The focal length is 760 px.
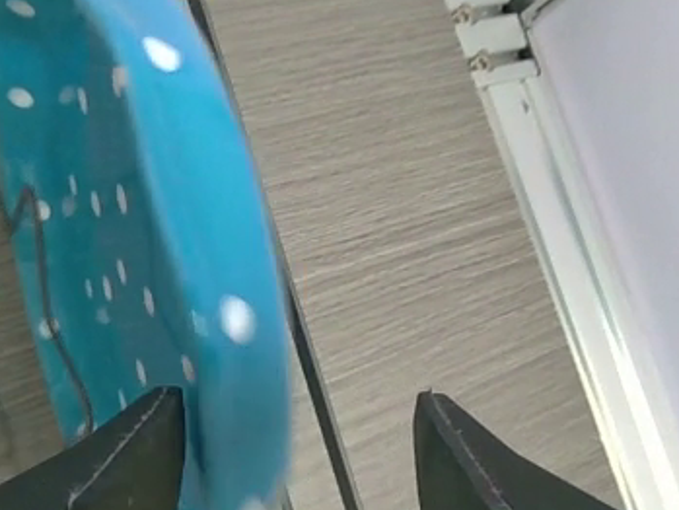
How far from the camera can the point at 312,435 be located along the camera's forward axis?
0.345 meters

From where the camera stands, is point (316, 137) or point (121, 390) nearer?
point (121, 390)

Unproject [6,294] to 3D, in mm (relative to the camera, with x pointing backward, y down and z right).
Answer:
(-303, 16, -135)

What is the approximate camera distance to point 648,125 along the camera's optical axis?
0.469m

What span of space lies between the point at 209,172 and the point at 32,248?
0.174 meters

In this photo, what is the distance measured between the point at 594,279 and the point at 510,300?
0.090m

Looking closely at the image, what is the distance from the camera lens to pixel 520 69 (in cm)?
48.2

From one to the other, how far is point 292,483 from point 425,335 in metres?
0.101

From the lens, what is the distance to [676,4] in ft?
1.429

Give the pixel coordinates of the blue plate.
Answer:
[123, 182]

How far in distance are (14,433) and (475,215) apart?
253mm

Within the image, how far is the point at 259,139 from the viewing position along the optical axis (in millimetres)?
371

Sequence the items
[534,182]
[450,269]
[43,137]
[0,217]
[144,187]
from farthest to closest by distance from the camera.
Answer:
[534,182]
[450,269]
[0,217]
[43,137]
[144,187]

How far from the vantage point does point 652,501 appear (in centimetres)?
45.4

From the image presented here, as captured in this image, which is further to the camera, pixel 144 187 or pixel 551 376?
pixel 551 376

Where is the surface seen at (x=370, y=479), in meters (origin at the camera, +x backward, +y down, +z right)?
(-0.352, 0.106, 0.014)

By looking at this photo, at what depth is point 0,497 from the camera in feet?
0.286

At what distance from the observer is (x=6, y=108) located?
24.9 centimetres
